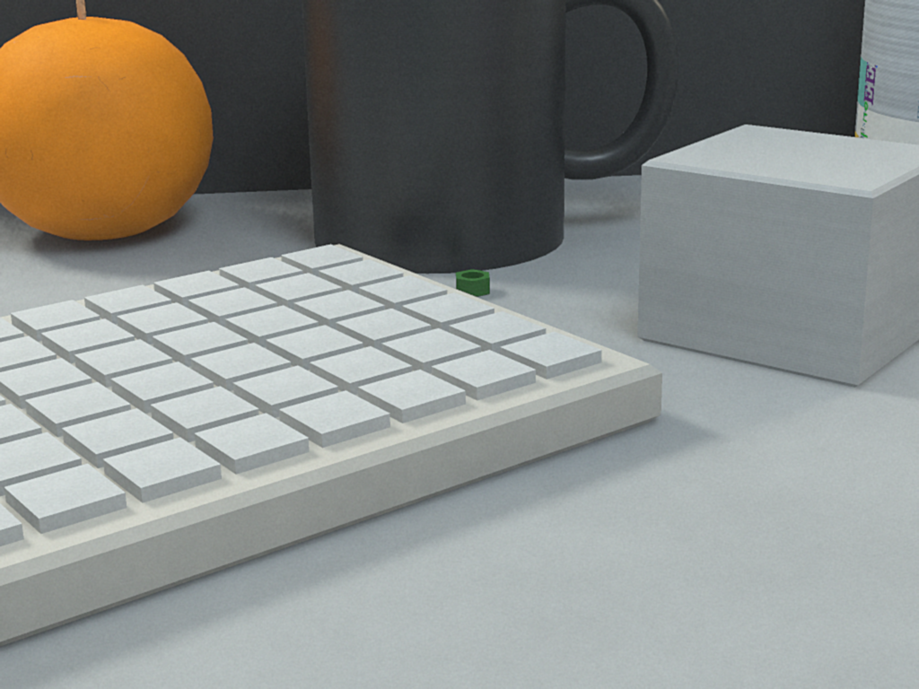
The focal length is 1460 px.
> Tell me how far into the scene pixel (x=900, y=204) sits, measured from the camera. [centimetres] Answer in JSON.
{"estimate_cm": 34.3}
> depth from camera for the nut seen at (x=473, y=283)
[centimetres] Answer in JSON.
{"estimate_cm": 41.3}
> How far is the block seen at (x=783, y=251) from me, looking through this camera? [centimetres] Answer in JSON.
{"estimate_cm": 34.6}
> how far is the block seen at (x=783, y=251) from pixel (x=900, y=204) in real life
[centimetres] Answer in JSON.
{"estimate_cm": 2.9}
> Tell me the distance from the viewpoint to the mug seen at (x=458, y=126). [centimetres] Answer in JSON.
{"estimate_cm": 42.3}
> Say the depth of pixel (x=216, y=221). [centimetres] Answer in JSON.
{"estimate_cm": 49.9}
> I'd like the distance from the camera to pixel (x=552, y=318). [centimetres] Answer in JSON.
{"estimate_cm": 39.6}
